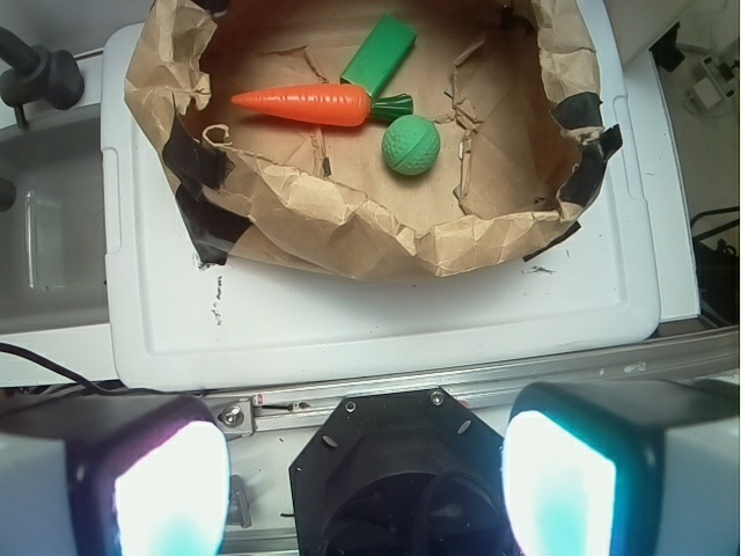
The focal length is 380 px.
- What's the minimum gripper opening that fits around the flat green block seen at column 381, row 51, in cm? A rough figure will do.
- Around 3 cm across.
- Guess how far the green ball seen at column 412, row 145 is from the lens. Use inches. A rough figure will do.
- Estimated at 10 in.
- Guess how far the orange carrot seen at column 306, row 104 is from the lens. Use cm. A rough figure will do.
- 26 cm from the camera.
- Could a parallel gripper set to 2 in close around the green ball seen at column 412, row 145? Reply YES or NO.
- YES
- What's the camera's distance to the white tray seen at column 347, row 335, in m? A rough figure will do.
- Close to 0.28 m.
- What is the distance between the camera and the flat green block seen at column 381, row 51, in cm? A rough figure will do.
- It's roughly 28 cm from the lens.
